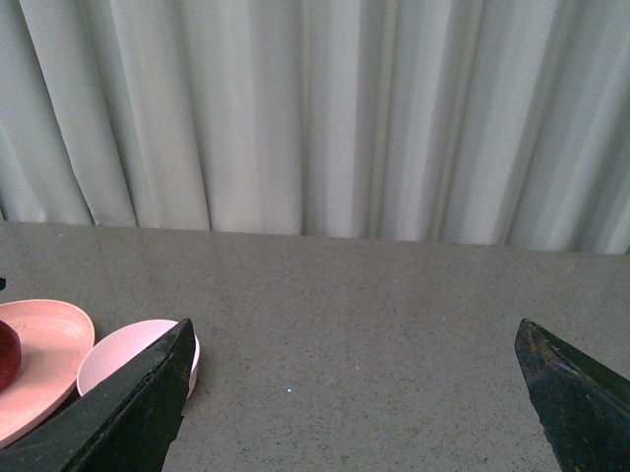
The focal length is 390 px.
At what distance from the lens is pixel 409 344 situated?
49.3 centimetres

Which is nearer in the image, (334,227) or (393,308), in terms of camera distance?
(393,308)

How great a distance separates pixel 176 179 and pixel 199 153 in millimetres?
60

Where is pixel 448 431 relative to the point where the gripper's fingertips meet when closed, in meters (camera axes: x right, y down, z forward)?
(0.125, 0.169, 0.290)

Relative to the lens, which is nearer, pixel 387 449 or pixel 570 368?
pixel 570 368

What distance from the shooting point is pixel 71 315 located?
1.663 feet

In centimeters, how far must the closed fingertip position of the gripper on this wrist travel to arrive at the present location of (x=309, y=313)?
45.0

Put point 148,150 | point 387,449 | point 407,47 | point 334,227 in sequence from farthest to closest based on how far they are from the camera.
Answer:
point 334,227
point 148,150
point 407,47
point 387,449

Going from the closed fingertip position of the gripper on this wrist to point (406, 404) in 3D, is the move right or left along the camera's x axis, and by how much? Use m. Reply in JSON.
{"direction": "right", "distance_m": 0.089}

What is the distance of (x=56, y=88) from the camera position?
1.972ft

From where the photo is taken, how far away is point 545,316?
0.545m

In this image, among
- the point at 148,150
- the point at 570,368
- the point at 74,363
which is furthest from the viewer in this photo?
the point at 148,150

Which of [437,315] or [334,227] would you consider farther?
[334,227]

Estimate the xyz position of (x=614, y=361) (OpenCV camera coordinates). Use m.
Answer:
(0.365, 0.147, 0.473)

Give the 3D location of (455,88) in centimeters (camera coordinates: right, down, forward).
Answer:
(22.1, -24.2, 61.6)

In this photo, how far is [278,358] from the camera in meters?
0.472

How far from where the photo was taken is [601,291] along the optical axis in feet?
1.951

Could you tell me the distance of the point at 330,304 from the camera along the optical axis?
560 millimetres

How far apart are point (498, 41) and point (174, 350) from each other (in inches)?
26.05

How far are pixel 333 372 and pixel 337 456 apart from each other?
10.1 centimetres

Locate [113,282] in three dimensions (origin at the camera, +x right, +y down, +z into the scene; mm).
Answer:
(-313, 65, 605)

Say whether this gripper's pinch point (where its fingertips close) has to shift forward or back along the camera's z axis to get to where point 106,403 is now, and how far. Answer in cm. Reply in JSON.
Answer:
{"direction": "back", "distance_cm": 3.1}

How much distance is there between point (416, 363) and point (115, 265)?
0.498 m

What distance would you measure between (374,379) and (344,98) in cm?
41.8

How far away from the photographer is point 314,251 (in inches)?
26.94

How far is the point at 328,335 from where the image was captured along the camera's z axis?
505 millimetres

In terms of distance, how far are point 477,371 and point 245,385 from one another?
269 millimetres
